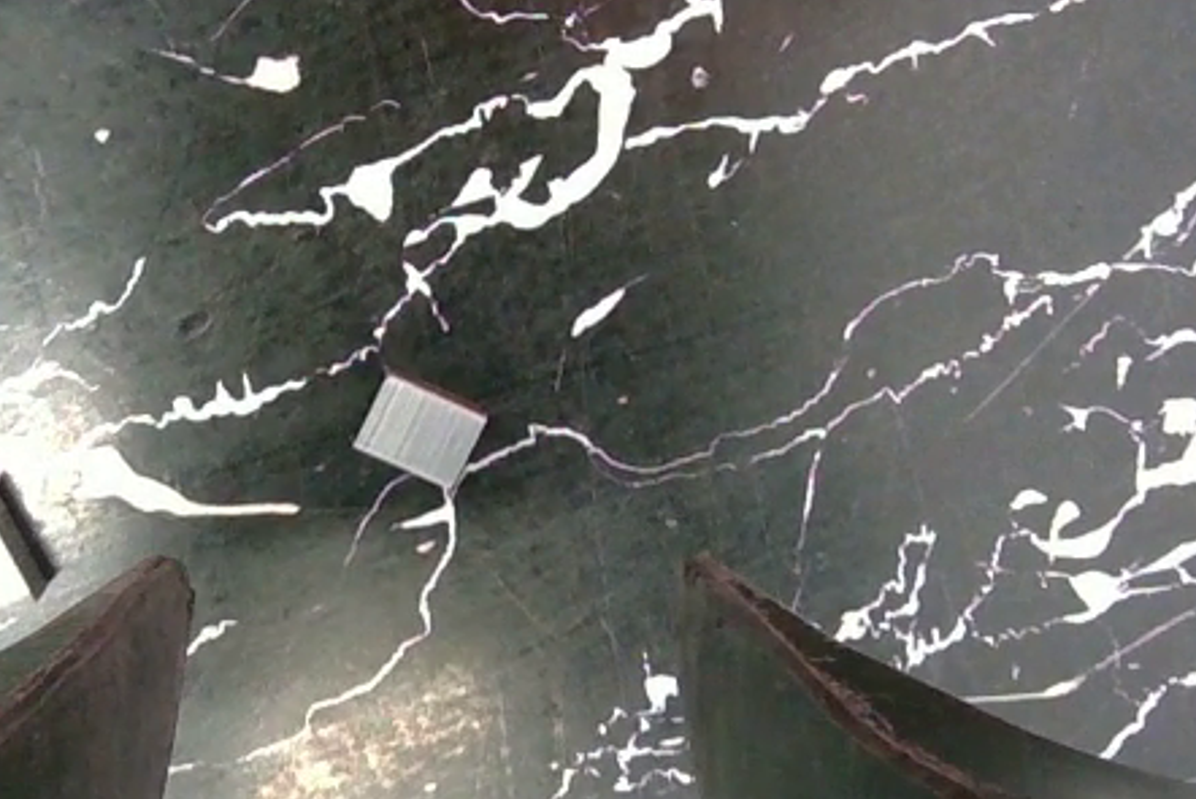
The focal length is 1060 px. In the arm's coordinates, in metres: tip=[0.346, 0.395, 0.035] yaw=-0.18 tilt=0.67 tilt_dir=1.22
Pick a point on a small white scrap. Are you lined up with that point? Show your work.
Small white scrap: pixel (420, 429)
Spot straight below the gripper: (416, 537)
Error right in the image ~ 0.001 m
Error up in the image ~ 0.018 m
Image right, in the arm's axes = (cos(yaw), sin(yaw)) = (cos(-0.18), sin(-0.18)) = (0.984, -0.179)
Image up, in the arm's axes = (-sin(yaw), cos(yaw)) = (0.179, 0.984)
Move = error right * image right + error up * image up = 0.001 * (0.984, -0.179) + 0.018 * (0.179, 0.984) = (0.004, 0.018) m
Goal = tip + move = (0.346, 0.395) + (0.004, 0.018) = (0.350, 0.413) m
Length of the move = sqrt(0.004**2 + 0.018**2) = 0.018 m
Lined up (within 0.02 m)? 0.018 < 0.02, so yes
